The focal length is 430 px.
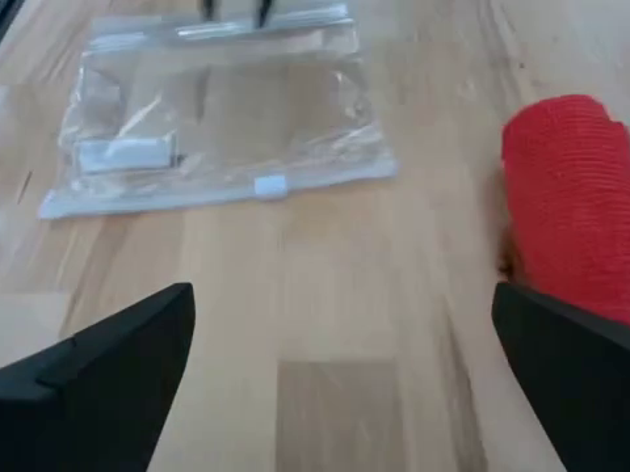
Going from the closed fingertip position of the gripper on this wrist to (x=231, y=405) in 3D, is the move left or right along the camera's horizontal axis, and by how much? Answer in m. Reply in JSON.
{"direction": "left", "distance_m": 0.037}

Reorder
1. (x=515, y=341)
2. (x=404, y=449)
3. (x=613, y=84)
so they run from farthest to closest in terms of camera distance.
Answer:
(x=613, y=84) → (x=404, y=449) → (x=515, y=341)

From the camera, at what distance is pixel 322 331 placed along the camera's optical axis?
0.157 m

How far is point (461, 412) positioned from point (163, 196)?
0.496 feet

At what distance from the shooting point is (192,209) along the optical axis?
0.622ft

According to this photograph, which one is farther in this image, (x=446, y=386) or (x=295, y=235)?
(x=295, y=235)

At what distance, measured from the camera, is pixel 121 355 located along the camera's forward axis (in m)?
0.070

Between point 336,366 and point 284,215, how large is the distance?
0.226 ft

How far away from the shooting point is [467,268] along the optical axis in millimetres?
170

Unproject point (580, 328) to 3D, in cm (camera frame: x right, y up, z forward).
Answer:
(4.9, -1.7, 7.9)

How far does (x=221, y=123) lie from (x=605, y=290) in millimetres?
178

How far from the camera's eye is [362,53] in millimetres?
242

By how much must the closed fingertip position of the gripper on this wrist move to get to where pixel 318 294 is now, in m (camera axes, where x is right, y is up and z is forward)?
(-0.007, -0.005, 0.056)

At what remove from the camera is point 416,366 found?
0.491 ft

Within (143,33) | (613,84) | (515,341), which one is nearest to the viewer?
(515,341)

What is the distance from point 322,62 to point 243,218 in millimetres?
111

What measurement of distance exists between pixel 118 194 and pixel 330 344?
0.121 metres

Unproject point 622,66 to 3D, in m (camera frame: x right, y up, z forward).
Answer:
(0.165, 0.091, 0.228)

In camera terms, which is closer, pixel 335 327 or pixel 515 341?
pixel 515 341

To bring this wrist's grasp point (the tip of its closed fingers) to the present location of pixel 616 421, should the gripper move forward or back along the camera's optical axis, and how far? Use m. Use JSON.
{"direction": "back", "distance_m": 0.038}

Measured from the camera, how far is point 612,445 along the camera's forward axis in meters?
0.072

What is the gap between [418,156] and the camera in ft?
0.661

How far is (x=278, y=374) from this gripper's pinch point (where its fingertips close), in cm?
5.5

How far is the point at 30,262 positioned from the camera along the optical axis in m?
0.178

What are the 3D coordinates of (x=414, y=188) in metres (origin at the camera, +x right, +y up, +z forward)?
(0.045, 0.022, 0.192)

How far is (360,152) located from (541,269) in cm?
9.6

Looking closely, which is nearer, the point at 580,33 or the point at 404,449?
the point at 404,449
